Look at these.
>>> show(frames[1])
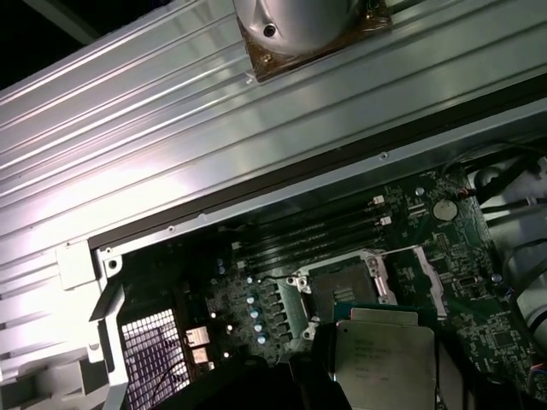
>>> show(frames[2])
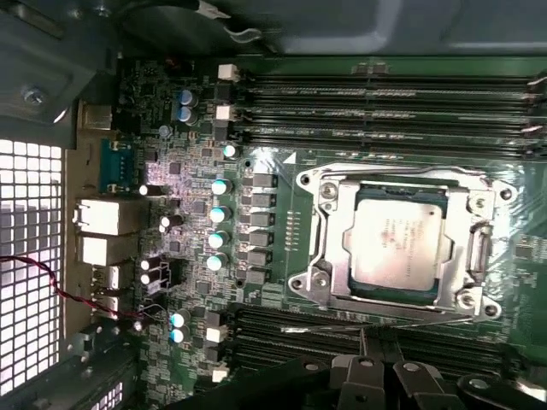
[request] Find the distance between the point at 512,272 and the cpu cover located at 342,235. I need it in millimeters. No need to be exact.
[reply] As the crow flies, the point at 512,272 to the cpu cover located at 342,235 is 79 millimeters.
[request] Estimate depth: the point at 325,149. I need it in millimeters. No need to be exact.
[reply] The camera's distance to the point at 325,149 comes out to 173 millimeters.
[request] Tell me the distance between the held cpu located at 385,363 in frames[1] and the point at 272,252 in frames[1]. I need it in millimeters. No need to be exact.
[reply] As the crow flies, the held cpu located at 385,363 in frames[1] to the point at 272,252 in frames[1] is 218 millimeters.
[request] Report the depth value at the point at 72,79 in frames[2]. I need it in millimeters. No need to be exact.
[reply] The distance between the lens and the point at 72,79 in frames[2] is 139 millimeters.
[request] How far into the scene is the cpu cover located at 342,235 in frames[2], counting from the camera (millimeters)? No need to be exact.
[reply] Looking through the camera, the cpu cover located at 342,235 in frames[2] is about 168 millimeters away.
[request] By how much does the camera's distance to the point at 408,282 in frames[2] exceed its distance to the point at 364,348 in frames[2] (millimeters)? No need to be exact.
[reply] The distance from the camera to the point at 408,282 in frames[2] exceeds that to the point at 364,348 in frames[2] by 34 millimeters.
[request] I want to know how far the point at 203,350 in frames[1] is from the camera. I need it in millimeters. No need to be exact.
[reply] The distance from the camera to the point at 203,350 in frames[1] is 352 millimeters.
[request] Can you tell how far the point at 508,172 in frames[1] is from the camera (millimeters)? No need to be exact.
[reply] The camera is separated from the point at 508,172 in frames[1] by 291 millimeters.
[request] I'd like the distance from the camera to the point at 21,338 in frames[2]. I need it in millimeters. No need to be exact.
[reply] Along the camera's viewing axis, the point at 21,338 in frames[2] is 155 millimeters out.
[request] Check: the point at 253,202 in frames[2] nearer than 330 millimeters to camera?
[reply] Yes
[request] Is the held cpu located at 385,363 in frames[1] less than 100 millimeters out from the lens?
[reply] No
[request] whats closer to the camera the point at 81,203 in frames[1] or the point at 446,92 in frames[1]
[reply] When the point at 81,203 in frames[1] and the point at 446,92 in frames[1] are compared by distance to the camera, the closer is the point at 446,92 in frames[1].
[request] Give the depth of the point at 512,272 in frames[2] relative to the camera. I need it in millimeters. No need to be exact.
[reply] The point at 512,272 in frames[2] sits 155 millimeters from the camera.
